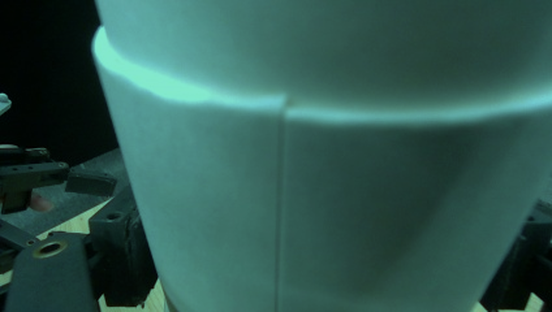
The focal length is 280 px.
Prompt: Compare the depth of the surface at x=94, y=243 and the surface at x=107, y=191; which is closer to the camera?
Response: The surface at x=94, y=243 is in front.

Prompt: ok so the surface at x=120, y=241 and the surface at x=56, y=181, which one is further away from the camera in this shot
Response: Farther: the surface at x=56, y=181

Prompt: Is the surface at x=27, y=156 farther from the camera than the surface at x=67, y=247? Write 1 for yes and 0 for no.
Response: 1

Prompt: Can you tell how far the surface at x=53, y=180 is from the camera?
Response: 25.5 centimeters from the camera.

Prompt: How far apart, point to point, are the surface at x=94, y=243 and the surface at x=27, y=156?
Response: It's about 24.5 centimeters.

